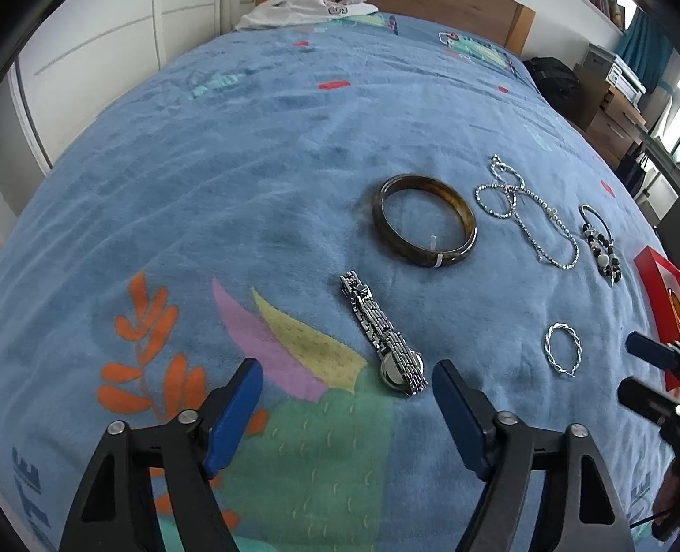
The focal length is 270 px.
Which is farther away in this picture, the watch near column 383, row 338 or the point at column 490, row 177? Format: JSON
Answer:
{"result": "point at column 490, row 177"}
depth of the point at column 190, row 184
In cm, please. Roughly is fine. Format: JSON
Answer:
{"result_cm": 18}
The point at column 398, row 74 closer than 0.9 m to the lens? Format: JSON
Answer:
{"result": true}
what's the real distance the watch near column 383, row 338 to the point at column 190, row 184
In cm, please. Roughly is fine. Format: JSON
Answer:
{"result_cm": 18}
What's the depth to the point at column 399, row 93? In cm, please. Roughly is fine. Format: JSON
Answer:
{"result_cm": 30}
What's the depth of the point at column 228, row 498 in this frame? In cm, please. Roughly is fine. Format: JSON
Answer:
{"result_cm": 9}
